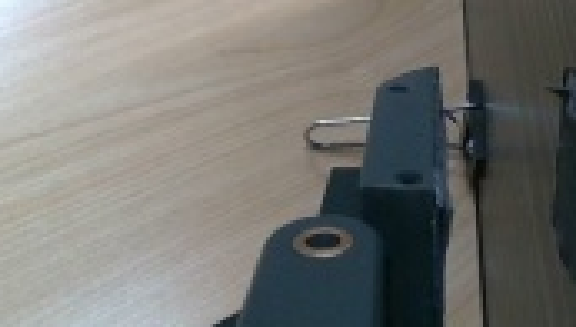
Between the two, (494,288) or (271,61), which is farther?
(271,61)

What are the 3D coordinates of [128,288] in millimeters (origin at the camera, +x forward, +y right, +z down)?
(247, -49, 39)

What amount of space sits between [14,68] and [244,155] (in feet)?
0.296

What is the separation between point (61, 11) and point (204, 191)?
0.103 metres

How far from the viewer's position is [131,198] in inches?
10.55

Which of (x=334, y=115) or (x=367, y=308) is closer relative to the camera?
(x=367, y=308)

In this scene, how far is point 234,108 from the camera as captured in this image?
30.2 centimetres

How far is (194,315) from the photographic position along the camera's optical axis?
246 millimetres

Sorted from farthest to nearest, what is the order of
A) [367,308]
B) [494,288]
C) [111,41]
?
1. [111,41]
2. [494,288]
3. [367,308]

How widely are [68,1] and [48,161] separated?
8.3cm

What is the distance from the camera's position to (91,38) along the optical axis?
30.9cm

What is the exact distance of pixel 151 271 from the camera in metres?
0.252

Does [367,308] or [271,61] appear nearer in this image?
[367,308]

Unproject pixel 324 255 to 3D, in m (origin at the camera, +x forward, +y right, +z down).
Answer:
(0.072, 0.004, 0.009)

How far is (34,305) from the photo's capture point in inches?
9.39

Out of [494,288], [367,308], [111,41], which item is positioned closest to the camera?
[367,308]

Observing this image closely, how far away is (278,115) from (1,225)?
0.108 m

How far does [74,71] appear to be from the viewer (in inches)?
11.69

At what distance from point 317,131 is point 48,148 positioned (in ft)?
0.329

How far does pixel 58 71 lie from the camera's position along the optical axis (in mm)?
295

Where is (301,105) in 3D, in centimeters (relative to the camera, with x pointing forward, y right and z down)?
(31.2, 0.7, -2.5)

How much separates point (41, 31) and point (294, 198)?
0.121m

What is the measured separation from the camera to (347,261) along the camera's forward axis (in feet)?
0.234
